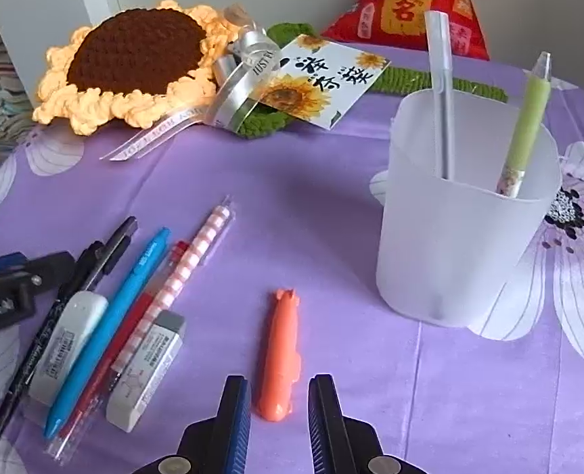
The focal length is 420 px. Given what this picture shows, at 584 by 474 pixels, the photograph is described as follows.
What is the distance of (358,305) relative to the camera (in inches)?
8.37

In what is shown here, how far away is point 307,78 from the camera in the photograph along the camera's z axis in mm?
313

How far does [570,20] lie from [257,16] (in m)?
0.49

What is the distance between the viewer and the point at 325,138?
11.91 inches

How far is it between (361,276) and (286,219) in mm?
60

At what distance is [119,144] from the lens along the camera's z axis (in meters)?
0.33

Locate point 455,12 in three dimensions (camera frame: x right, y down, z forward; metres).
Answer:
(0.185, -0.260, 0.401)

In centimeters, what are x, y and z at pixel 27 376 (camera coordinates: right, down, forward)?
(-14.6, 7.3, 18.6)

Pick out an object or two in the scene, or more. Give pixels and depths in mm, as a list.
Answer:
- grey pen (441,88): 165 mm
- red pyramid ornament (414,1): 415 mm
- translucent white pen cup (461,224): 144 mm
- round worktop (488,427): 164 mm
- green pen (529,122): 151 mm
- sleeved eraser (147,369): 185 mm

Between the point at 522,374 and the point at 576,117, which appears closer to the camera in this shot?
the point at 522,374

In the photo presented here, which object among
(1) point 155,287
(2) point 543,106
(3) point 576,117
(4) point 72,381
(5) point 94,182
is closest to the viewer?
(2) point 543,106

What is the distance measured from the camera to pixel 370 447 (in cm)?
8.3

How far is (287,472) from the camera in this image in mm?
159

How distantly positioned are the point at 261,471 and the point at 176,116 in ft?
0.83

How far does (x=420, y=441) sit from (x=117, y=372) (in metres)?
0.15

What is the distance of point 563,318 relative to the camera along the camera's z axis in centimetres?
19.7

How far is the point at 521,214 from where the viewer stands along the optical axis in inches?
5.25

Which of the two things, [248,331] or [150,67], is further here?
[150,67]
